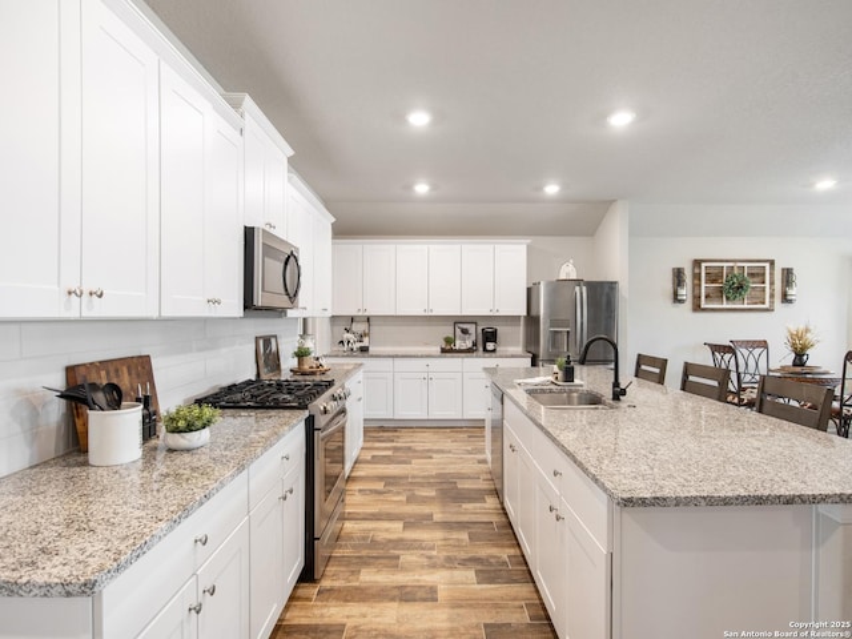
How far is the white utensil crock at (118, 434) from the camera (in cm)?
139.4
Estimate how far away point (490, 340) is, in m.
5.867
